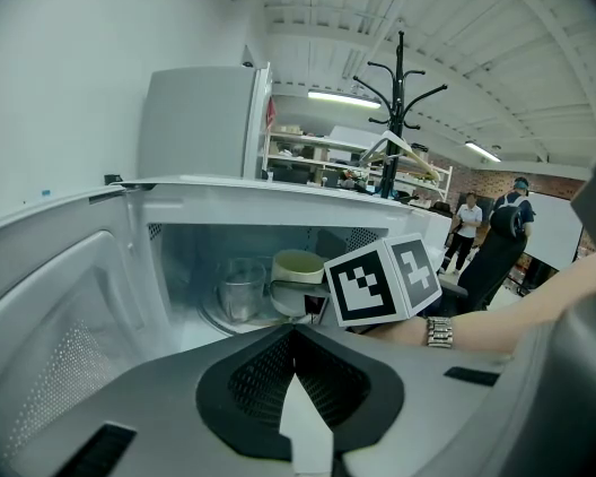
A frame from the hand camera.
[request] What's the distance to the surface at (190, 294) from the camera position in metres?
[reply] 0.27 m, roughly.
[request] How far into the scene is the surface at (303, 178), counting from the camera in metres?
[reply] 2.89 m or so.
[request] The surface at (445, 176) is how far from the camera in metres?
[reply] Its depth is about 3.14 m.
[request] Could you check if the surface at (288, 122) is closer to the camera than 1.6 m?
[reply] nope
